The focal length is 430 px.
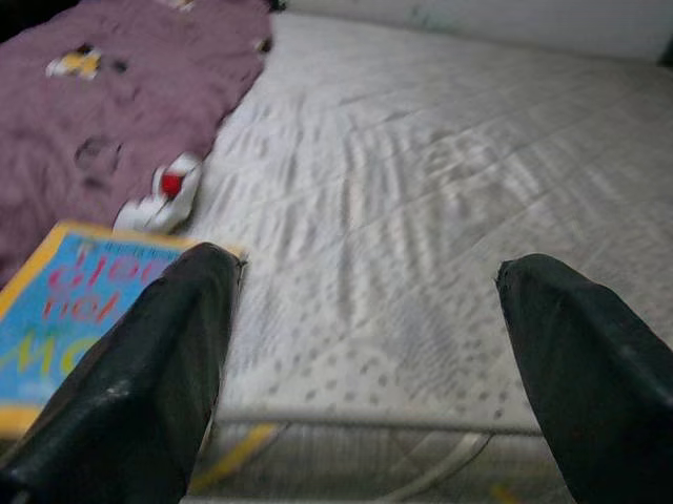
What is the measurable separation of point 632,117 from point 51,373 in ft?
3.708

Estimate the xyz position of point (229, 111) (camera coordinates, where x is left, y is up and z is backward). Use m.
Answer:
(0.165, 0.209, -0.650)

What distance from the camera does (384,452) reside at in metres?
0.286

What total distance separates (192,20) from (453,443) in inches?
38.74

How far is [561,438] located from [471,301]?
32.6 centimetres

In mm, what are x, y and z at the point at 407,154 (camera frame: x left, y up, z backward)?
(-101, 136, -621)

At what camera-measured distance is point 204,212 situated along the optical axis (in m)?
0.447

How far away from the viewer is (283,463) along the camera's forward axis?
0.281 meters

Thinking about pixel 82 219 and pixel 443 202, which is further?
pixel 443 202

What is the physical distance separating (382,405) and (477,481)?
0.271 feet

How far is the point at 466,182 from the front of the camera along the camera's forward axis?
58.1 centimetres

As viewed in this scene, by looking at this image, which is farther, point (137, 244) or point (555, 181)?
point (555, 181)

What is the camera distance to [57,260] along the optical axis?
0.335m

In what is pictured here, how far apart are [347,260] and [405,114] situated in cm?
42.4

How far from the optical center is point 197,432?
76 millimetres

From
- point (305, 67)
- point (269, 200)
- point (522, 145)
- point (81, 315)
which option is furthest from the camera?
point (305, 67)

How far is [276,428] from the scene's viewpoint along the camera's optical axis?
281 millimetres

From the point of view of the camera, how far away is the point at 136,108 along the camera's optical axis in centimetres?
57.2

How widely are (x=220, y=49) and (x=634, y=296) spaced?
78.6cm

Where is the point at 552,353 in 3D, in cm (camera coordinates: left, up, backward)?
(-4.0, -1.9, -7.9)

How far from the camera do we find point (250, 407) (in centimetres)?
28.6

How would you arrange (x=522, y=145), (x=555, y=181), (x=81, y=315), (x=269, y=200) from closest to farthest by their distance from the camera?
(x=81, y=315) < (x=269, y=200) < (x=555, y=181) < (x=522, y=145)

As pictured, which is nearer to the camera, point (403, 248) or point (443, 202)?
point (403, 248)
